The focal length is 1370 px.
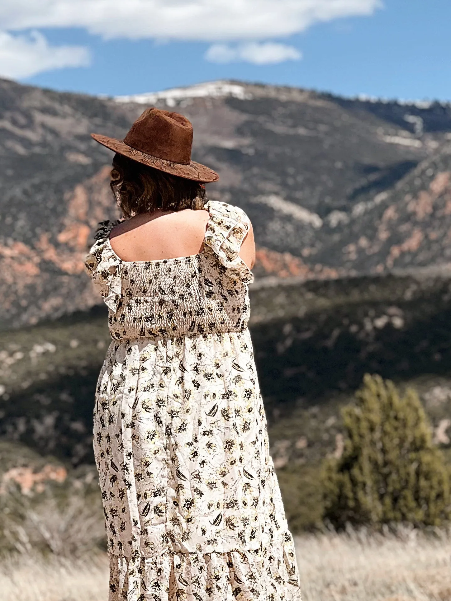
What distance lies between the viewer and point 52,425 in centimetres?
4983

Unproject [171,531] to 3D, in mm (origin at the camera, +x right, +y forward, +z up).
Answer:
(-180, 4507, -765)

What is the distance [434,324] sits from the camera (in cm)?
5544

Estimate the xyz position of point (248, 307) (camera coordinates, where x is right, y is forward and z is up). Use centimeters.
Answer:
(8, 478, -2)

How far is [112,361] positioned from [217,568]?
821 mm

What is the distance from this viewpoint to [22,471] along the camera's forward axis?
150 feet

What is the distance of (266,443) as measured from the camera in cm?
482

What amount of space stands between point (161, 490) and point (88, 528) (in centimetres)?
2132

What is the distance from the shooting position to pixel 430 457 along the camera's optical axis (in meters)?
24.1

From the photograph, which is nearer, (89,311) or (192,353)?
(192,353)

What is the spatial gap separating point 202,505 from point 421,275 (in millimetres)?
58314

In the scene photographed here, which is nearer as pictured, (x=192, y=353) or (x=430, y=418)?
(x=192, y=353)

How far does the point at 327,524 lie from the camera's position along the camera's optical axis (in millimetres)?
24605

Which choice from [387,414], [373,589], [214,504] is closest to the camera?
[214,504]

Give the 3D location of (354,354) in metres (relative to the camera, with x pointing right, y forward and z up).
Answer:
(5.09, 54.11, -2.13)

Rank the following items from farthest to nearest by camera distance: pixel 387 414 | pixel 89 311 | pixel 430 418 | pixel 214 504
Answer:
pixel 89 311
pixel 430 418
pixel 387 414
pixel 214 504

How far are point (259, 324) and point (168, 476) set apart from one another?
53481 millimetres

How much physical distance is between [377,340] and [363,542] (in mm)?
38803

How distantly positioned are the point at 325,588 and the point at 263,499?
605 centimetres

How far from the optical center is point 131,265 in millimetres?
4751

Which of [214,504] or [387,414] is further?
[387,414]

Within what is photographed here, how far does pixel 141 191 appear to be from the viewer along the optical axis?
483cm

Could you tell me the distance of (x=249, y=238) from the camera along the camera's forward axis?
4781 mm
